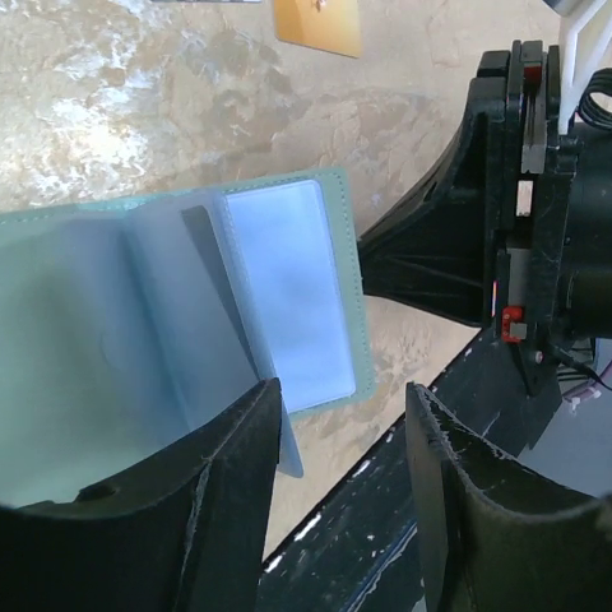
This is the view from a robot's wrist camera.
TCP lateral offset to the golden card	Left 1.5 cm
fingertip advance needed to reach the golden card	18.2 cm
